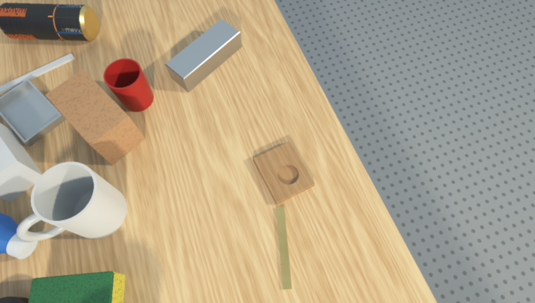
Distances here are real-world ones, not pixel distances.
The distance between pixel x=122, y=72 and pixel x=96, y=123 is 3.9 inches.
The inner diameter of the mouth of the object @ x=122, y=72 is 1.8 inches.
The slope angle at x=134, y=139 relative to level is 90 degrees.
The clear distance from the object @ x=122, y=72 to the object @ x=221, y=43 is 1.3 inches.
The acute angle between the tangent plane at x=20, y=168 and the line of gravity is 0 degrees.
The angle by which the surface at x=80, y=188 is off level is 90 degrees.
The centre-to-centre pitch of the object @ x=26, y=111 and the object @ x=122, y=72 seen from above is 6.1 inches.
